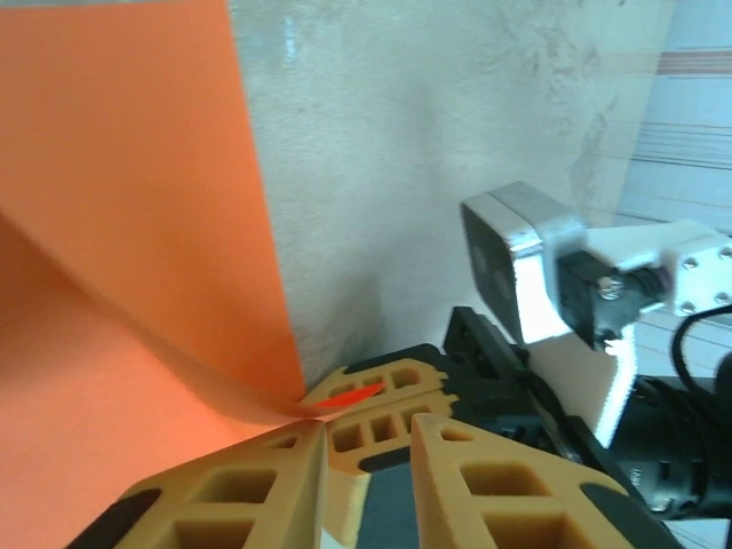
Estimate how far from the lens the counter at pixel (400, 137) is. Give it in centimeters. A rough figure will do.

That's 17 cm.

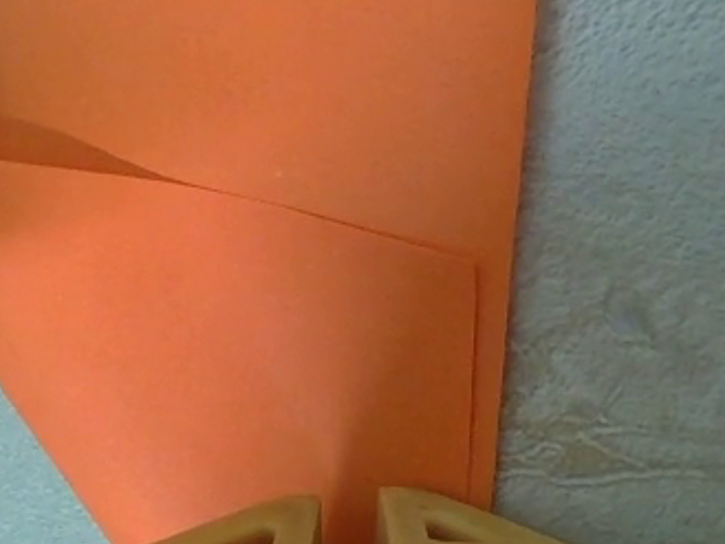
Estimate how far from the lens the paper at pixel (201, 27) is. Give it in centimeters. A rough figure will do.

That's 9 cm.

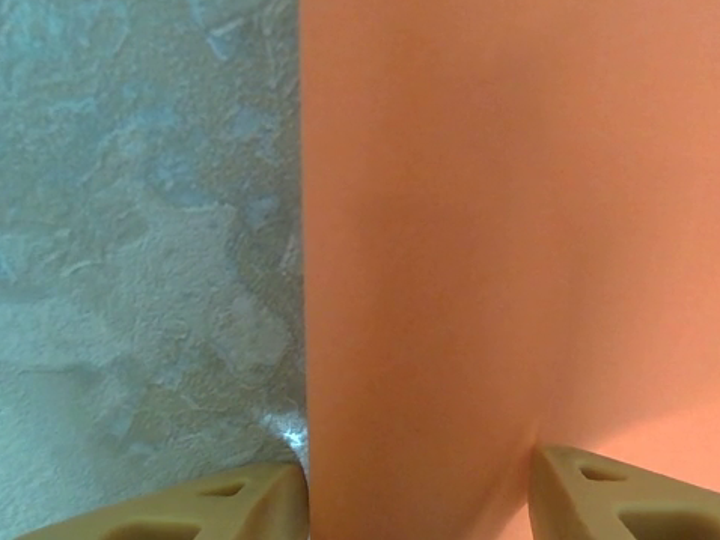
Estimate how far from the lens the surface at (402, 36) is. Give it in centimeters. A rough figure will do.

That's 6 cm.

